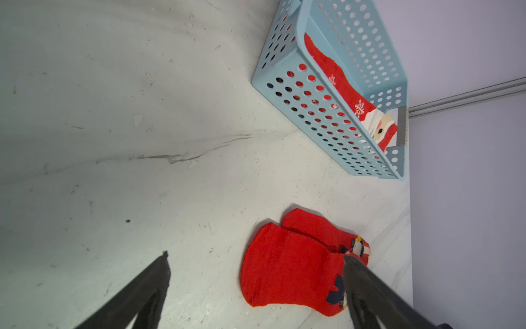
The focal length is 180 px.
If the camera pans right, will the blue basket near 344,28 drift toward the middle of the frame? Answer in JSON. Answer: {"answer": "yes"}
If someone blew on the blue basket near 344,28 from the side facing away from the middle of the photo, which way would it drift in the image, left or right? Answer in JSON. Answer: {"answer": "left"}
